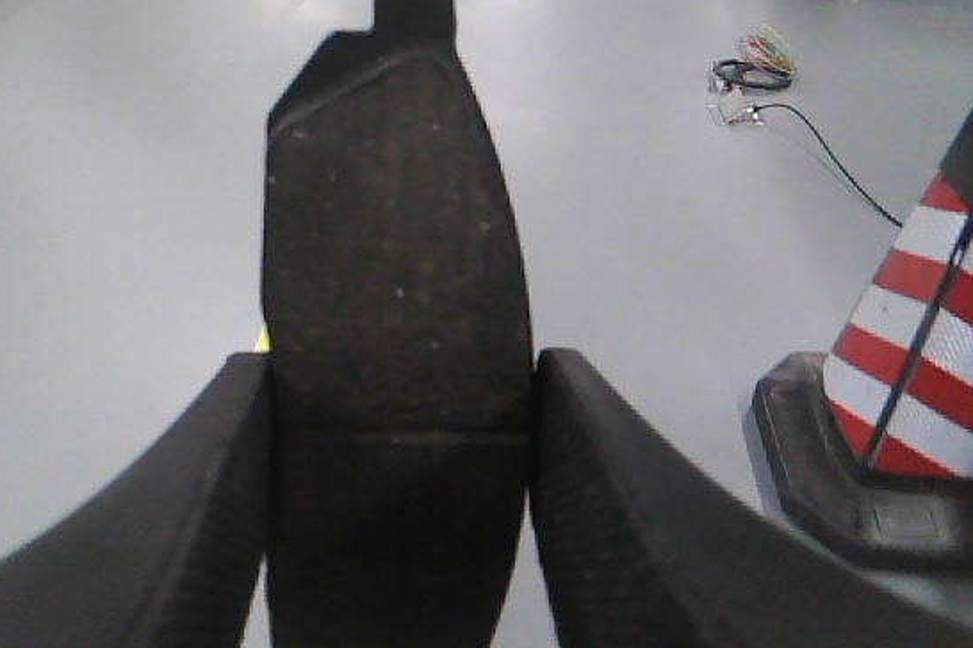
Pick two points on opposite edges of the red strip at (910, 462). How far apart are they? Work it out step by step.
Actual size ≈ 10.9 cm
Edge pixels: (879, 452), (954, 476)
Size in the image = √((954 − 879)² + (476 − 452)²) = 79 px
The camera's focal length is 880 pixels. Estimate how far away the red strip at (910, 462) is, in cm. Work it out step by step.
Distance from the camera = focal length × actual size ÷ size in the image = 880 × 10.9 ÷ 79 = 121.4 cm
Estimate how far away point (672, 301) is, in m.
1.678
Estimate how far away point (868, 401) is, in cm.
123.0
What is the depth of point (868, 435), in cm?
122.3
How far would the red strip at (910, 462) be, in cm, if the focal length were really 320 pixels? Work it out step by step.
Distance from the camera = focal length × actual size ÷ size in the image = 320 × 10.9 ÷ 79 = 44.2 cm
